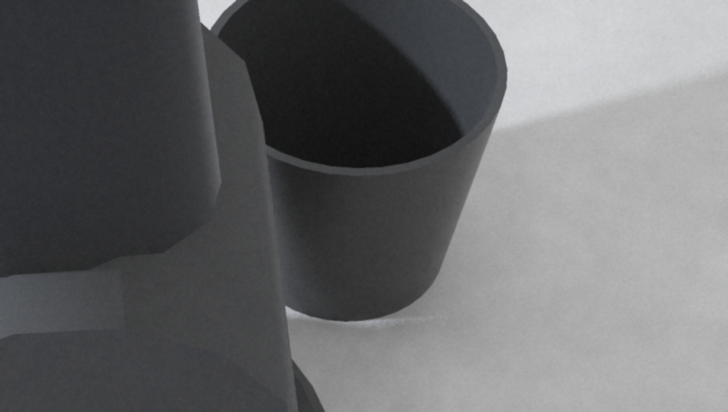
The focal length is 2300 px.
What's the camera depth reading for the cup at column 367, row 117? Use inches. Don't use digits.
twenty-nine inches

Camera-to-pixel column 302, row 401 range? Use inches. Don't use digits.
twenty-six inches

How far apart are pixel column 269, row 106 and pixel column 395, row 301 in real space, point to point? Use inches. Don't use digits.
three inches

Please report the distance between the lens and pixel column 258, row 203. Use inches. Don't use digits.
twenty-three inches

